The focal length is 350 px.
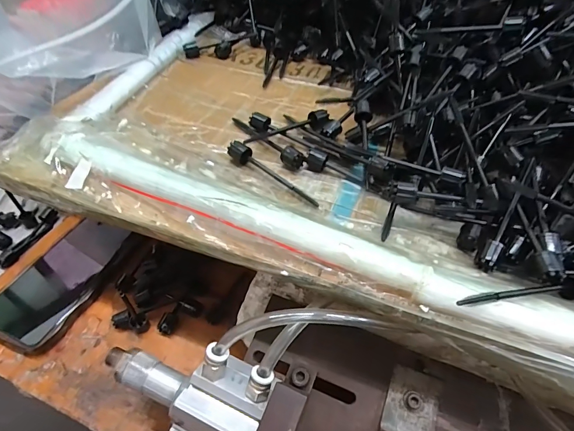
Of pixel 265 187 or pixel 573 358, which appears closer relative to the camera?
pixel 573 358

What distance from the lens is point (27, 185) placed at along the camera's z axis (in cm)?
27.3

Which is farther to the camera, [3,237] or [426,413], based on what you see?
[3,237]

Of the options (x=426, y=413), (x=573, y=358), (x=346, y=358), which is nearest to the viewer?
(x=573, y=358)

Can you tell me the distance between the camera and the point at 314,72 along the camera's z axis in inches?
15.77

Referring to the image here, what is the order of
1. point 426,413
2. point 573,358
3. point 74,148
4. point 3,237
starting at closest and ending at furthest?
point 573,358 → point 426,413 → point 74,148 → point 3,237

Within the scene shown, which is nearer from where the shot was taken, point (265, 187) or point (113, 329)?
point (265, 187)

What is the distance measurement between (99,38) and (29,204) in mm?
215

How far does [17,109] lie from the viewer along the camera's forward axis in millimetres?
384

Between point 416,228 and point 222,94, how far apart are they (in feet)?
0.754

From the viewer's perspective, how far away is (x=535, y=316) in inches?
7.60

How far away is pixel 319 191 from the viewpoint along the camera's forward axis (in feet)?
0.894

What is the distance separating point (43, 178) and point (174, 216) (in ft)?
0.368

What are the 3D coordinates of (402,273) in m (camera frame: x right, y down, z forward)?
(0.067, 0.034, 0.206)

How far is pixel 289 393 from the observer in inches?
7.94

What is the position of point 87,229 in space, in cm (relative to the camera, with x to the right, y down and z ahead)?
(-28.2, 1.9, 50.2)

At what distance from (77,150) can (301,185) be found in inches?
6.93

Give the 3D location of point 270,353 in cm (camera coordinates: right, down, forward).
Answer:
(-1.0, 8.3, 21.4)

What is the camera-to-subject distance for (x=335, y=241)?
218 millimetres

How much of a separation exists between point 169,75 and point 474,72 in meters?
0.293

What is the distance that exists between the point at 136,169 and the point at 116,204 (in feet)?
0.096

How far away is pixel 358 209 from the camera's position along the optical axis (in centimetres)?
26.3

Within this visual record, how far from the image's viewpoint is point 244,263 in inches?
9.22
